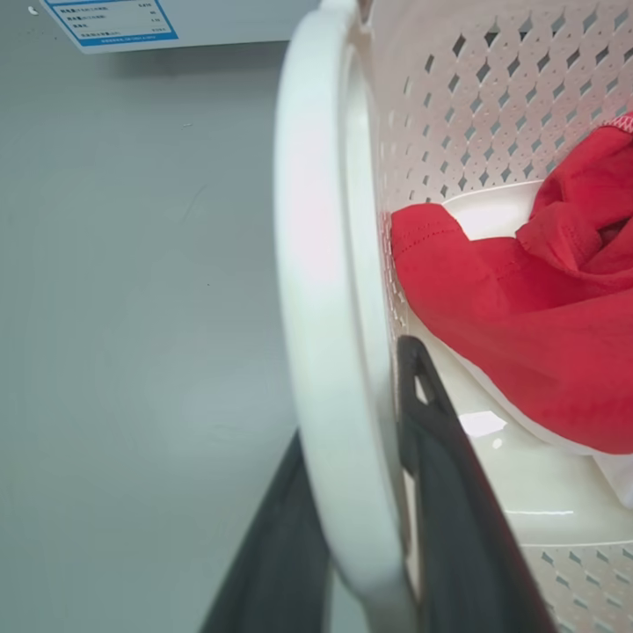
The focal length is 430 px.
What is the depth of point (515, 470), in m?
0.204
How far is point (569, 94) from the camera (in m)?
0.173
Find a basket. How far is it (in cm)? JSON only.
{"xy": [444, 93], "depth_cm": 16.0}
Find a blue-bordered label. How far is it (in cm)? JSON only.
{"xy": [105, 23], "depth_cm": 20.1}
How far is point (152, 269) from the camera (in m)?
0.249
